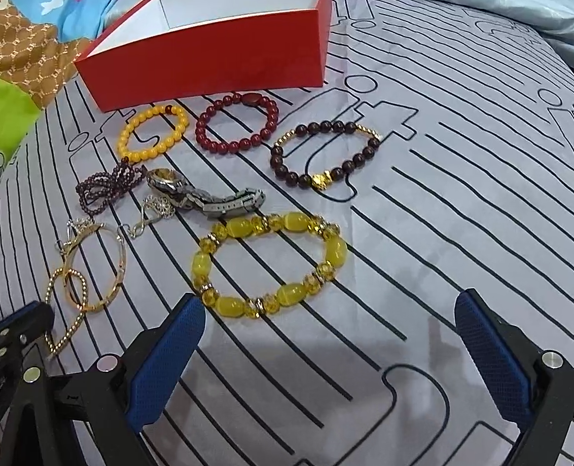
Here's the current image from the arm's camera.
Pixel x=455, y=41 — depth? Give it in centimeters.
It's roughly 24.0 cm from the lens.
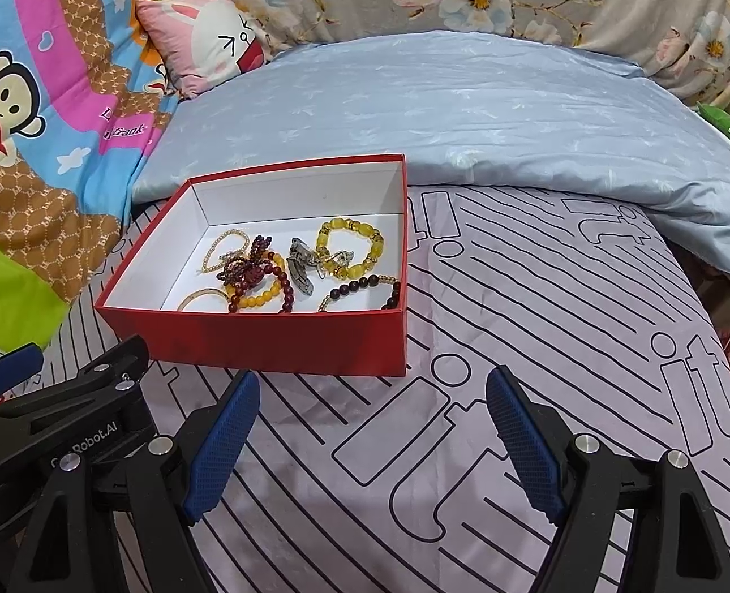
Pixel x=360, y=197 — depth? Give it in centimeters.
It's roughly 33.2 cm from the lens.
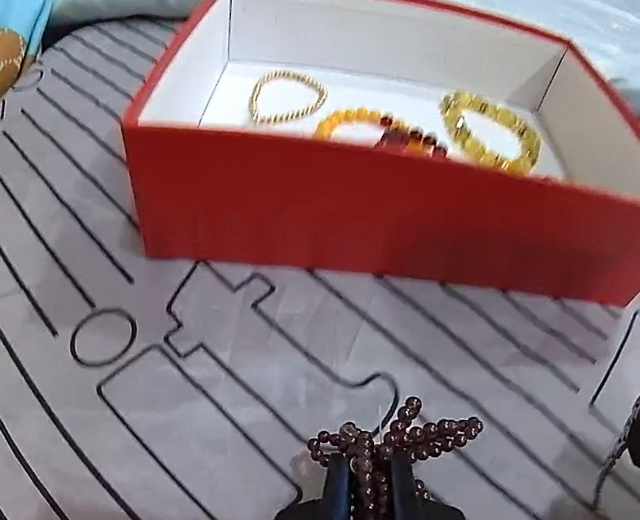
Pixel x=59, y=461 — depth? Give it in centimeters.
It's roughly 13.6 cm from the lens.
